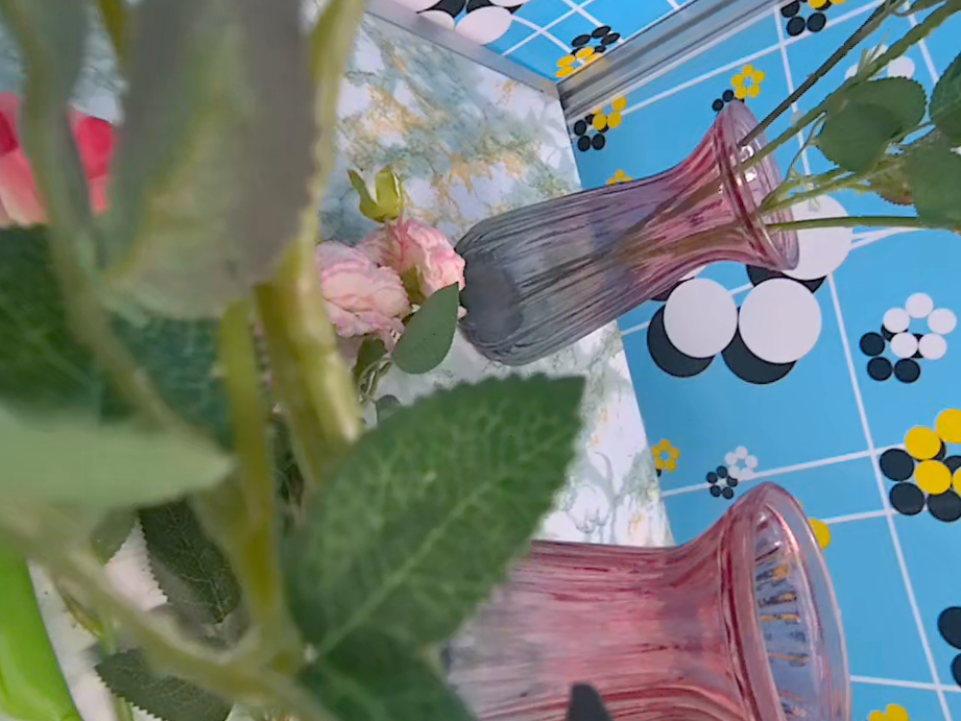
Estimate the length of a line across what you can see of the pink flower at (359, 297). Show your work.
Physical size ≈ 4.0 cm
Opposite edges: (352, 337), (368, 255)
Size in pixels = √((368 − 352)² + (337 − 255)²) = 84 px
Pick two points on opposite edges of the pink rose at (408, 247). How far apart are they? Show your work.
Physical size ≈ 5.1 cm
Opposite edges: (383, 226), (451, 284)
Size in pixels = √((451 − 383)² + (284 − 226)²) = 89 px
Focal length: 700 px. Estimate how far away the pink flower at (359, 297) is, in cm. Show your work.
Depth = focal length × physical size ÷ size in pixels = 700 × 4.0 ÷ 84 = 33.3 cm
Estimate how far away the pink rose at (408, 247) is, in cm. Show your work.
Depth = focal length × physical size ÷ size in pixels = 700 × 5.1 ÷ 89 = 40.1 cm
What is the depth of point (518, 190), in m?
0.637
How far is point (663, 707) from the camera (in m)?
0.265
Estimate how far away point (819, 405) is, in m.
0.680
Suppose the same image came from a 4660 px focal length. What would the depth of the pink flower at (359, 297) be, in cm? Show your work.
Depth = focal length × physical size ÷ size in pixels = 4660 × 4.0 ÷ 84 = 221.9 cm
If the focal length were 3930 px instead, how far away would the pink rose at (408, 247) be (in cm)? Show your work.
Depth = focal length × physical size ÷ size in pixels = 3930 × 5.1 ÷ 89 = 225.2 cm
